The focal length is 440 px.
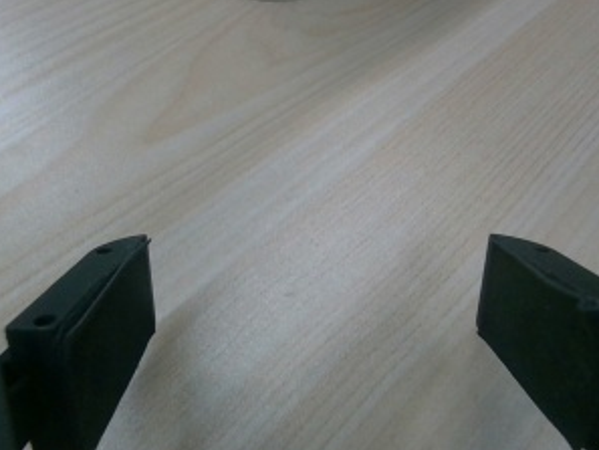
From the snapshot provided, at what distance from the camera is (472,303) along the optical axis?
0.399 ft

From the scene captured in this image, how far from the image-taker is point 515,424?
10.6cm

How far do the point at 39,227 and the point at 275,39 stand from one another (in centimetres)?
11.1

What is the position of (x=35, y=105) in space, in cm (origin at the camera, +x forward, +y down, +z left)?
(14.8, -4.1, 9.2)

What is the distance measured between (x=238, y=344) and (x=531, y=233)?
0.093 metres

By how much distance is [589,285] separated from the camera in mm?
74

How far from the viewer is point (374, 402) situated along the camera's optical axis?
106 millimetres

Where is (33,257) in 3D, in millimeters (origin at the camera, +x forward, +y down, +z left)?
(120, 9, 75)

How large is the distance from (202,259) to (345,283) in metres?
0.041

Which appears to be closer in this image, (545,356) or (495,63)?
(545,356)

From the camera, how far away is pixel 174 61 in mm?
164

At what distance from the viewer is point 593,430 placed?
0.068m

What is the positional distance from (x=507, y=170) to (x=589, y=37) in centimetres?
9.1

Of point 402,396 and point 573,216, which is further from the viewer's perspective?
point 573,216

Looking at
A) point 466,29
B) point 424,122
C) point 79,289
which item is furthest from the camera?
point 466,29

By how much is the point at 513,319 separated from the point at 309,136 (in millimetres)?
88

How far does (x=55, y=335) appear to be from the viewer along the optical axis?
6.1 cm

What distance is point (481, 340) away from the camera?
11.6cm

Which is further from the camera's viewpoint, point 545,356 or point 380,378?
point 380,378

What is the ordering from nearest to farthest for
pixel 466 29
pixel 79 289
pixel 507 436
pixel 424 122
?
1. pixel 79 289
2. pixel 507 436
3. pixel 424 122
4. pixel 466 29

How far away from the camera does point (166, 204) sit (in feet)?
0.431

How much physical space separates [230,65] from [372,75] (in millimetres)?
53

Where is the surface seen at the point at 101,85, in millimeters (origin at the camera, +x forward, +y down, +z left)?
(155, -50, 71)
